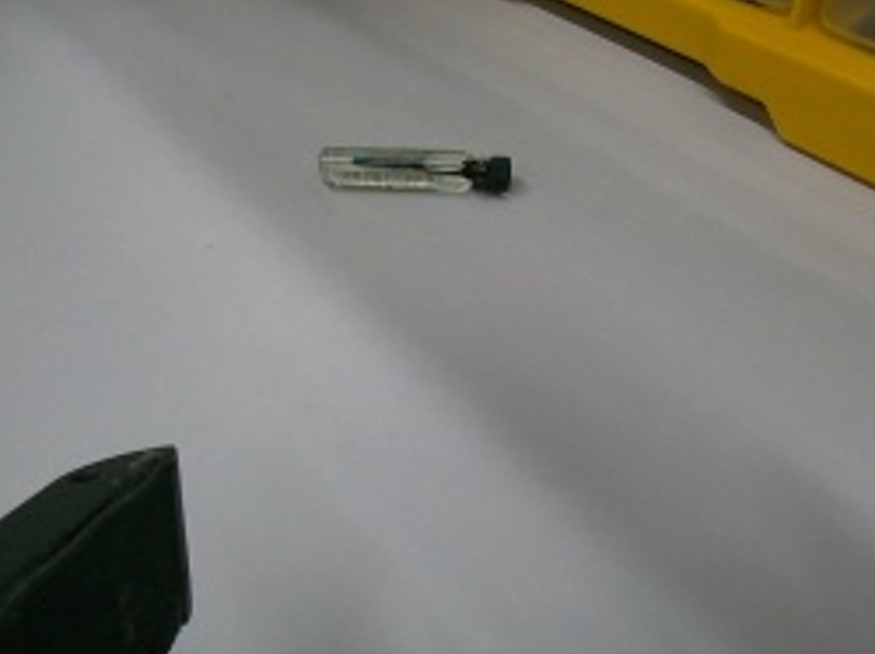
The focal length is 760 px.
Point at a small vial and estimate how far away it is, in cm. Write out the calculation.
Location: (393, 169)
Edges: (320, 169), (509, 169)
Apparent size = 509 - 320 = 189 px
Physical size: about 5.3 cm
Distance from the camera = focal length * physical size / apparent size = 760 * 5.3 / 189 = 21.3 cm
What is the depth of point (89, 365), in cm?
17.8
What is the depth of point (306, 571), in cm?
14.2
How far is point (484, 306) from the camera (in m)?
0.180
